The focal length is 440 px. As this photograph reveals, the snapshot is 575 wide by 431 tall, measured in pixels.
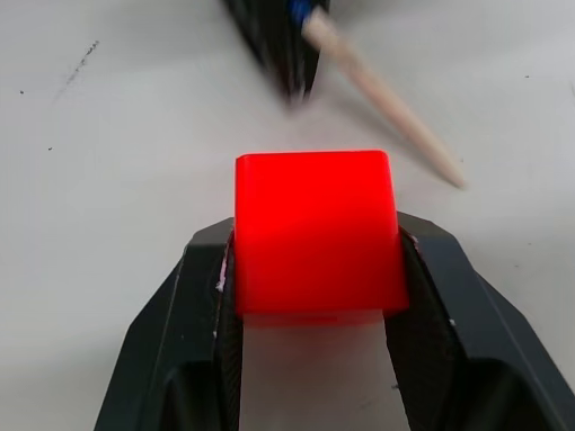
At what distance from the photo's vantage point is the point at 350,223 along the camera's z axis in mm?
77

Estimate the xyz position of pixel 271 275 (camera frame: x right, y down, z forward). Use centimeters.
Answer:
(-0.3, 1.0, 7.5)

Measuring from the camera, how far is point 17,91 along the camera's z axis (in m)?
0.115

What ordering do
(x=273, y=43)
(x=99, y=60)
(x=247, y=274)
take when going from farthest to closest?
(x=99, y=60), (x=273, y=43), (x=247, y=274)

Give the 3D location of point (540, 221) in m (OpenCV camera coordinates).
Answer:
(0.059, 0.001, 0.106)

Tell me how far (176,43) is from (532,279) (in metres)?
0.109

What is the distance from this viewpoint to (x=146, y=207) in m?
0.105

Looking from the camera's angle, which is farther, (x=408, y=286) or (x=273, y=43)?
(x=273, y=43)

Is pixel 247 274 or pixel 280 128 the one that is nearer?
pixel 247 274

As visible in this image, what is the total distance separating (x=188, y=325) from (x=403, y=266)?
37 millimetres

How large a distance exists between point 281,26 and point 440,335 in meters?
0.072

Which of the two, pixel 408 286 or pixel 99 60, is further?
pixel 99 60

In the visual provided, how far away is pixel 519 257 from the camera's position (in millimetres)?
103

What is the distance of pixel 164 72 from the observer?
0.389 feet

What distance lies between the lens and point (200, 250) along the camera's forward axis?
0.251 ft

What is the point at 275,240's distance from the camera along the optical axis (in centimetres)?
7.7

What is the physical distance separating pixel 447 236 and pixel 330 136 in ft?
0.146

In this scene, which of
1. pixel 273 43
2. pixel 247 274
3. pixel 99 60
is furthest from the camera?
pixel 99 60

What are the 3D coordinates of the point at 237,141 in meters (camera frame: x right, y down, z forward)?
(-0.013, -0.019, 0.111)

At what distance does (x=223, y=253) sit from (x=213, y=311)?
0.013 metres

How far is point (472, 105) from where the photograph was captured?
0.116 meters

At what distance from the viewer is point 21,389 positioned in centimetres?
9.1

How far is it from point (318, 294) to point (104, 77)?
0.087 meters
